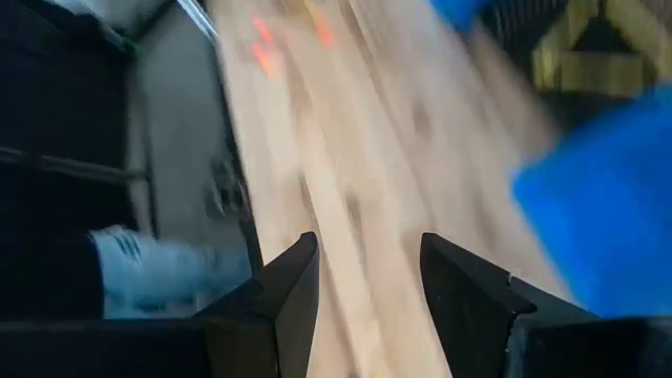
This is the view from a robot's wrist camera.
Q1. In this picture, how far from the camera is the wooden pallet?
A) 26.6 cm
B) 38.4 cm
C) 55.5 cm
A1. B

